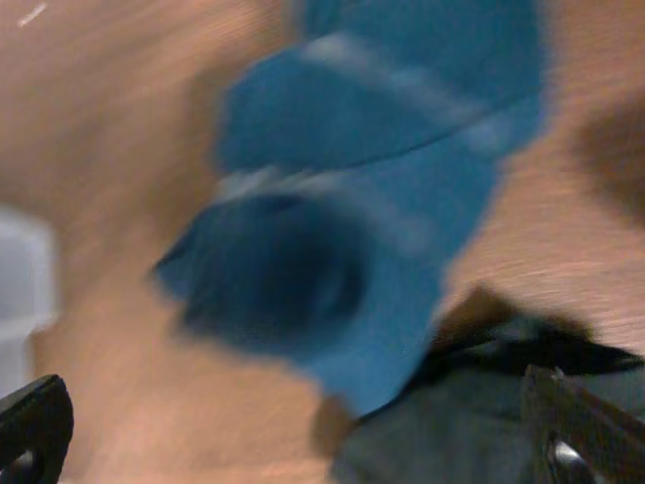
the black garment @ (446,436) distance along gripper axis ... 7.0 cm
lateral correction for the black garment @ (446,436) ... 7.6 cm to the right
